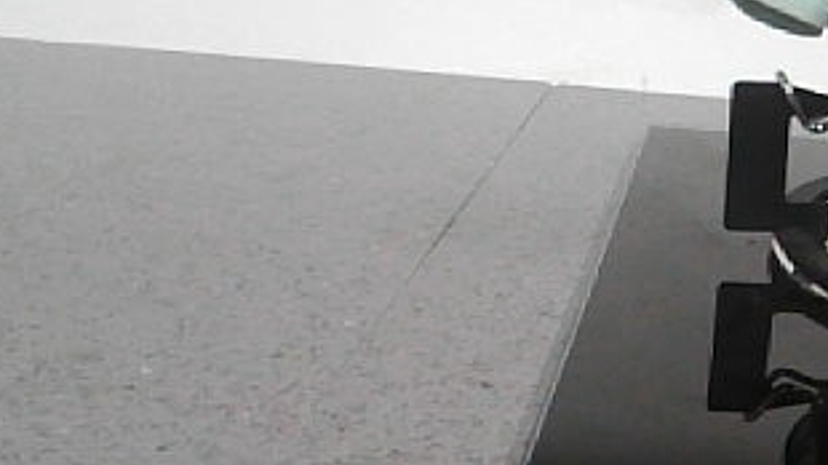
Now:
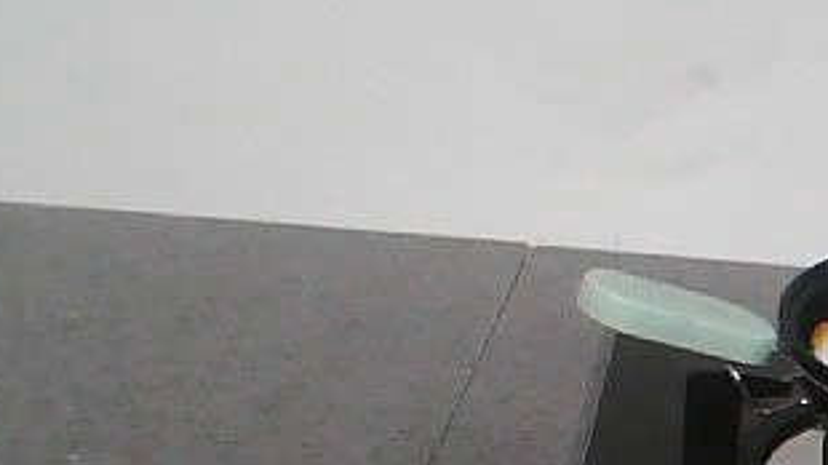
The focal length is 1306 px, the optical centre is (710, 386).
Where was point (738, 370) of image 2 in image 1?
[790, 80]
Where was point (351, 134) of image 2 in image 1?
out of view
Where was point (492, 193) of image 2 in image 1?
[513, 28]
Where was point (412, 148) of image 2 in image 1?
out of view
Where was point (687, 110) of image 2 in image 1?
out of view
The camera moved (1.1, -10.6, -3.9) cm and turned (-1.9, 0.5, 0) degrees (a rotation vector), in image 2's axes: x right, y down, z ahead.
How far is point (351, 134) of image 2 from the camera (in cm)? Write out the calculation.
Same point in image 1: out of view, so can't triangulate
Depth by eye ≈ 71.8 cm
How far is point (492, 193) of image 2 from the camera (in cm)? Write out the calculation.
Same point in image 1: (513, 28)
Lens distortion: small
Corrected for the turn = (513, 28) rotated by (1.9, -0.5, 0) degrees = (499, -20)
Shift in y = -20 - 193 = -213 px
Pixels from centre = -20 - 386 = -406 px
Depth = (focal length * move down - pixels from centre * move ahead) / shift = (1306 * (-10.6) - (-406) * (-3.9)) / (-213) = (-13843.6 - 1583.4) / (-213) = -15427 / (-213) = 72.4 cm
